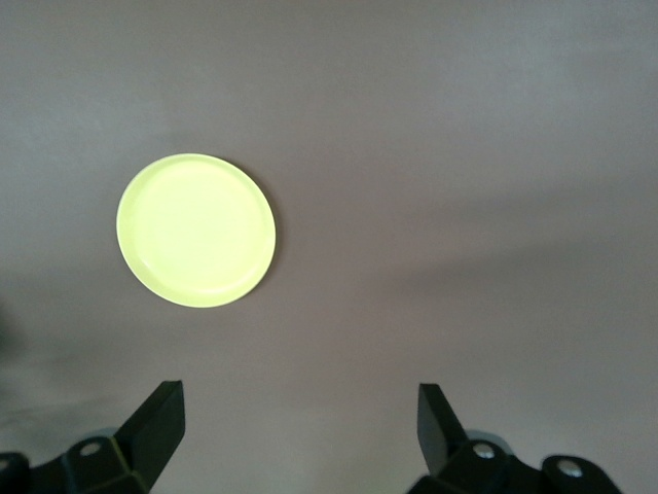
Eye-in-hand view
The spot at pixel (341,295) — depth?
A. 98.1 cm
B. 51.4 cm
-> B.
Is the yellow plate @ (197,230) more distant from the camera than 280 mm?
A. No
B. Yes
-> B.
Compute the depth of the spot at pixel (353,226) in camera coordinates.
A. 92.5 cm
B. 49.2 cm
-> B.
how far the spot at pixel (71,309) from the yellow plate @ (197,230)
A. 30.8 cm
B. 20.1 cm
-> B.
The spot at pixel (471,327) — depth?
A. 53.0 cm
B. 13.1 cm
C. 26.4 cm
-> A.
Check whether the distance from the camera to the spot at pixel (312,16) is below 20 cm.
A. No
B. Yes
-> A.
